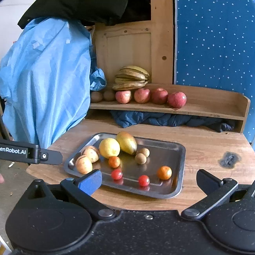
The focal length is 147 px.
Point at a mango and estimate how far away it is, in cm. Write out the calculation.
Position in the image: (126, 142)
Edges: (121, 131), (133, 154)
Span in pixels = √((133 - 121)² + (154 - 131)²) = 26 px
Actual span ≈ 7.4 cm
Distance from the camera = focal length × actual span / span in pixels = 147 × 7.4 / 26 = 41.8 cm
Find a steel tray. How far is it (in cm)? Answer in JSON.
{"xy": [172, 156], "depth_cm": 40.3}
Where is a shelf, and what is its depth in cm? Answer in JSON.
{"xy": [215, 105], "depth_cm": 55.6}
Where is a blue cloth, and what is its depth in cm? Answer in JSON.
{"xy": [45, 78], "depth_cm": 38.5}
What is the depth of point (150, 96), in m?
0.578
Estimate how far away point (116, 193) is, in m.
0.297
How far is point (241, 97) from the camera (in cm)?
49.5
